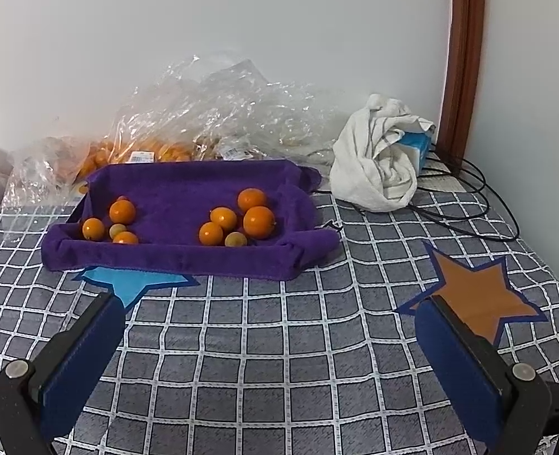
Which is at a greater distance from the camera, the distant purple towel at (184, 191) or point (266, 358)?
=> The distant purple towel at (184, 191)
From the camera, how far is point (316, 362)?
=> 314 millimetres
what is distance of point (389, 98) to the camera
=> 653 millimetres
Give me the depth of point (405, 409).
=> 263 millimetres
Tell me the distance from the viewpoint to point (536, 259).
=> 412 millimetres
Please compare point (89, 110) and point (70, 206) and say which is nearer to the camera.
=> Point (70, 206)
